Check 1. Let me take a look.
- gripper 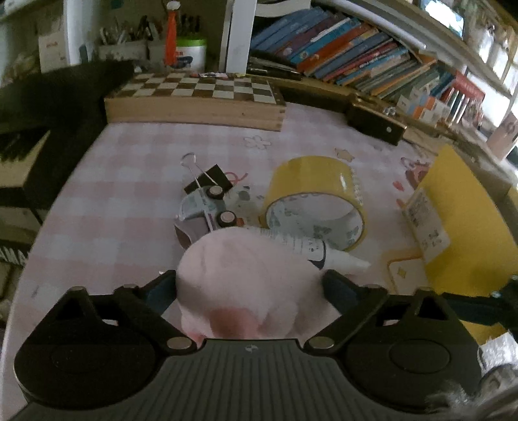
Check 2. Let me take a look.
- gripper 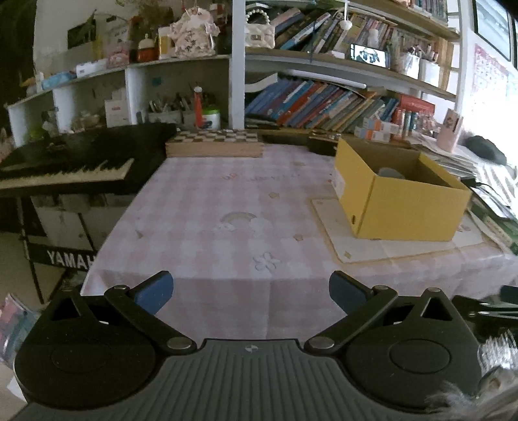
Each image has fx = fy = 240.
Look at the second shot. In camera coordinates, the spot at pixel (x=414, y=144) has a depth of 28 in.
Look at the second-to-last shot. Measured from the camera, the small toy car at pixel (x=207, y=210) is 7 in away.
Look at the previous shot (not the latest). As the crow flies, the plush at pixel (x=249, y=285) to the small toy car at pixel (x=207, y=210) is 3 in.
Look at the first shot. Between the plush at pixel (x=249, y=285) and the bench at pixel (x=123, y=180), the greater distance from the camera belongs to the bench.
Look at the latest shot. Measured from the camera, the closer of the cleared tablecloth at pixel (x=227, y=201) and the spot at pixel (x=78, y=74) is the cleared tablecloth at pixel (x=227, y=201).
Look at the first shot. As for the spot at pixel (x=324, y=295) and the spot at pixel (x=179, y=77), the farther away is the spot at pixel (x=179, y=77).
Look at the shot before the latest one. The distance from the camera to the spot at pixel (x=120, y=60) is 15 in.
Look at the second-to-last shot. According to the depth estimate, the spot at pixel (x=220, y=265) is 5 in from the camera.
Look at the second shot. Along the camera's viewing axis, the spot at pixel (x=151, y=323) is 3 in out.
